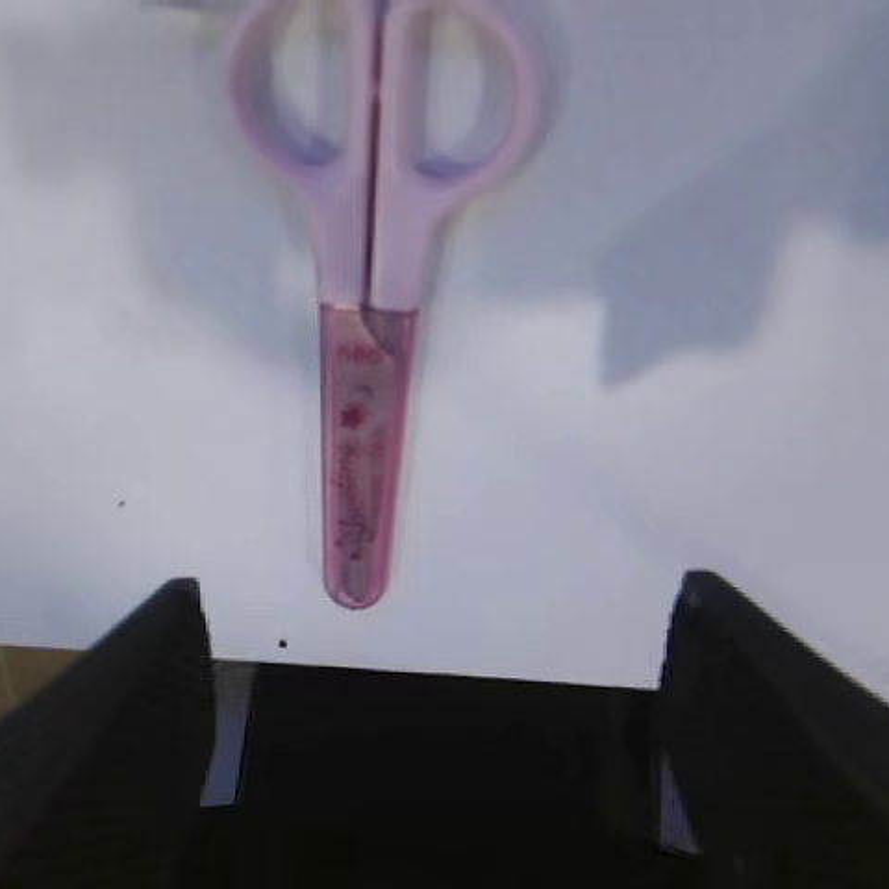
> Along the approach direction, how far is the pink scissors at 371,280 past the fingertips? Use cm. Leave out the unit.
6.1
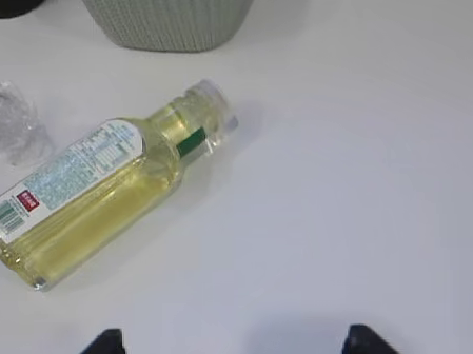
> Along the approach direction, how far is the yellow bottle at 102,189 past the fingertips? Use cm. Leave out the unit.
24.1
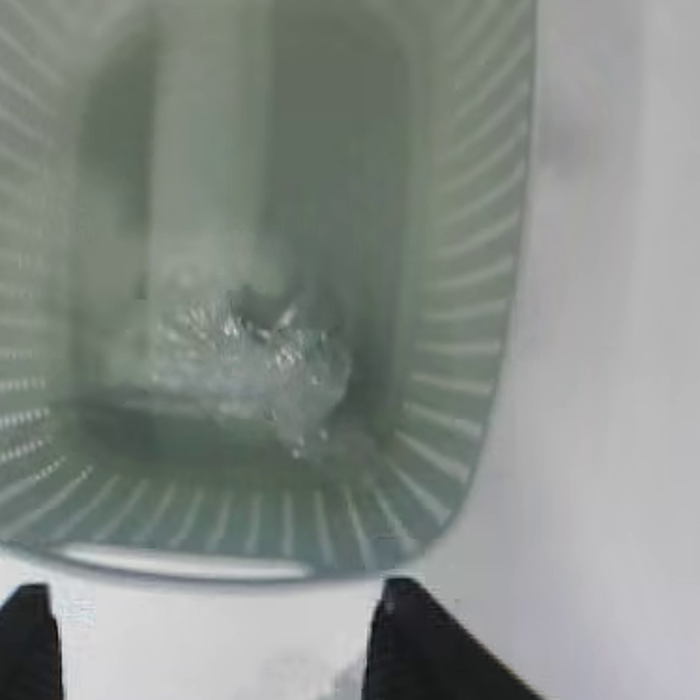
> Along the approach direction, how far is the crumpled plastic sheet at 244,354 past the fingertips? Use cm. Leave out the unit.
16.0
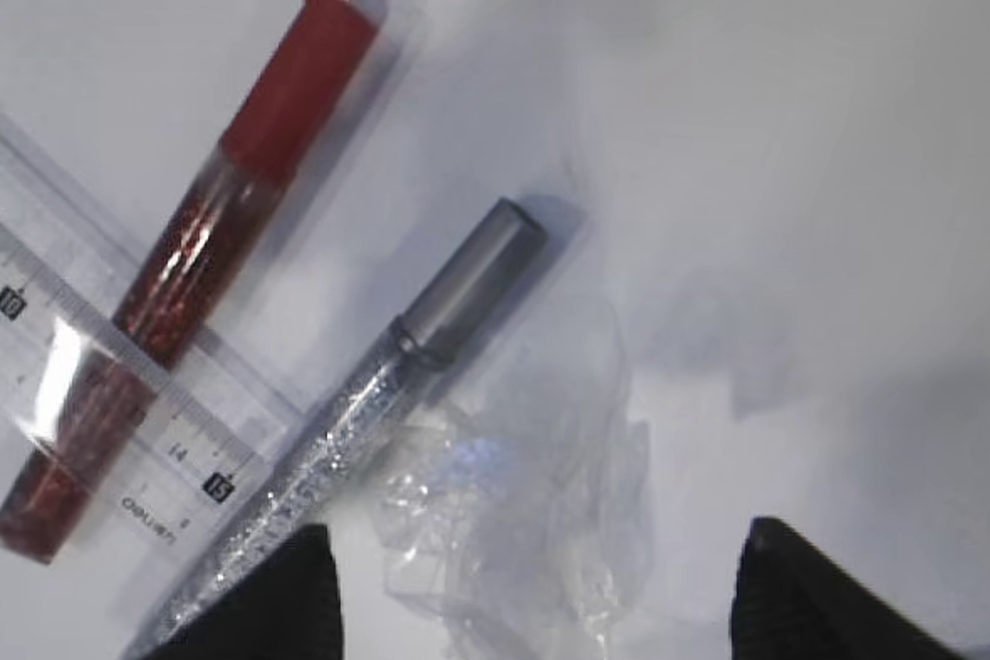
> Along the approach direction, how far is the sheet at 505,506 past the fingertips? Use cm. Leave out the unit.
4.6
